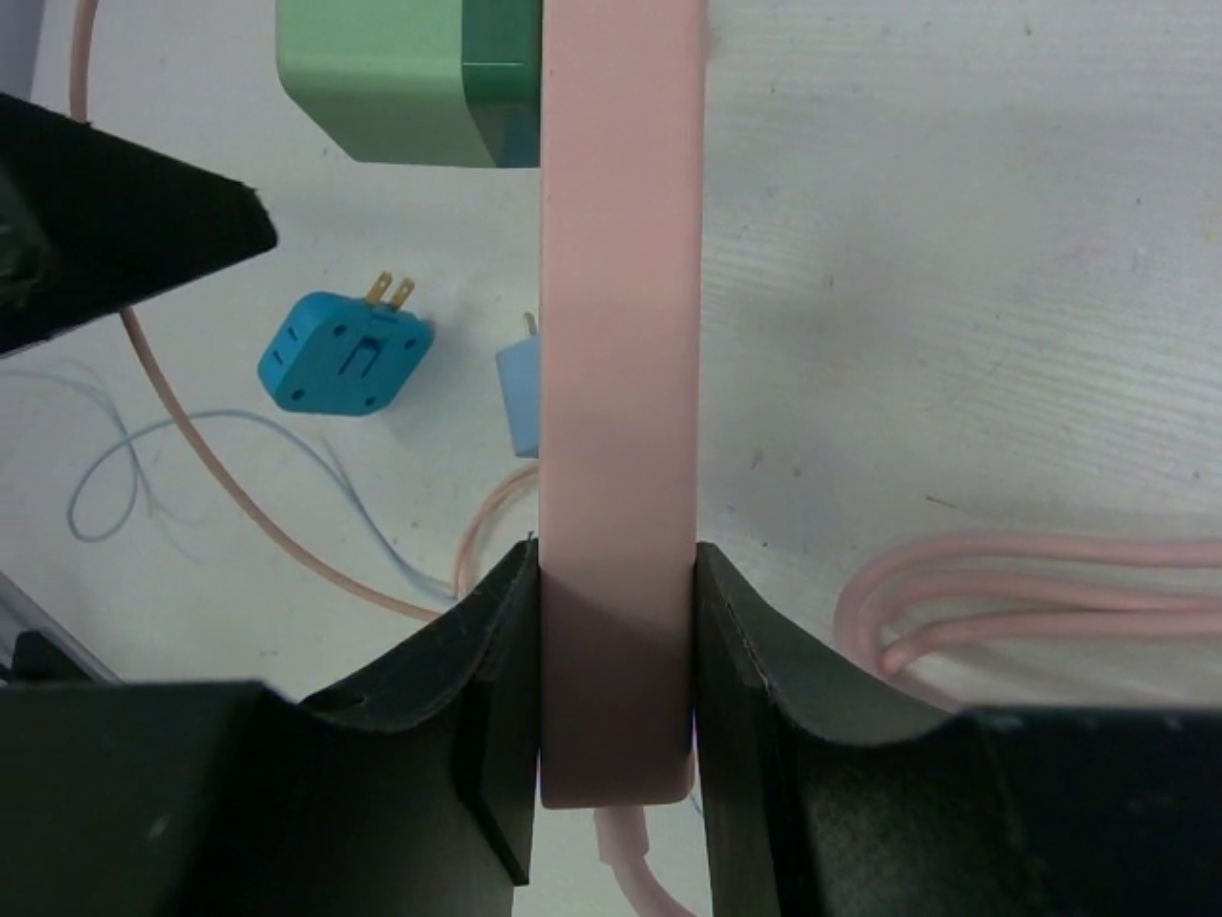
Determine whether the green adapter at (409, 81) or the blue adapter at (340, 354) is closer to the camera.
green adapter
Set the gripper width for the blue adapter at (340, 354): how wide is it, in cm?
7.4
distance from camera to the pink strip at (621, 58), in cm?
12.1
